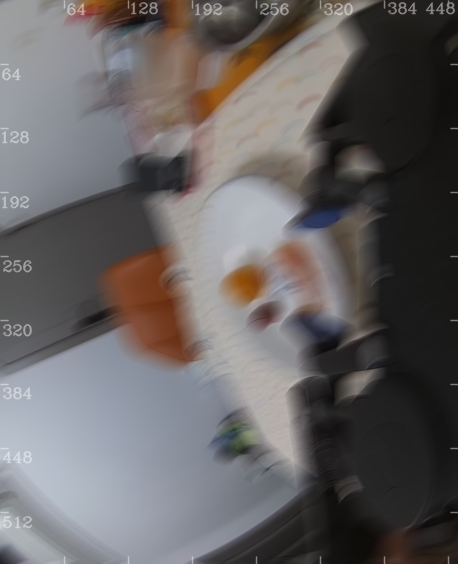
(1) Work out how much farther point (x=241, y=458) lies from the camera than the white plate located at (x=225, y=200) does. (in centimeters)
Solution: Around 163.4 cm, I think.
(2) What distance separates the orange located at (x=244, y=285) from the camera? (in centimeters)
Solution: Around 28.6 cm.
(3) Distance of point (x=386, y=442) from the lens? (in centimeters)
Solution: About 4.3 cm.
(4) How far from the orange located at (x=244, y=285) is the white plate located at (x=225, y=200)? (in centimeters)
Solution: The distance is about 9.3 cm.
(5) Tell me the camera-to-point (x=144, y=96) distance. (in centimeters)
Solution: That's 21.7 cm.
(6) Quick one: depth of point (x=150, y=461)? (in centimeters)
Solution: About 156.5 cm from the camera.
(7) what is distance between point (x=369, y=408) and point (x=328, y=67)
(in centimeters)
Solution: About 20.6 cm, straight-line.
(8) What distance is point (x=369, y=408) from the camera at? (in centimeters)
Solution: Close to 5.2 cm.
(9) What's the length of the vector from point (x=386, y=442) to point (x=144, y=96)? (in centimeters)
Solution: About 30.9 cm.
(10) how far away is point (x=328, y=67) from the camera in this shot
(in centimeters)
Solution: Close to 13.9 cm.
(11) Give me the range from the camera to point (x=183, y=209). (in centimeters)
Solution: 44.2 cm from the camera.
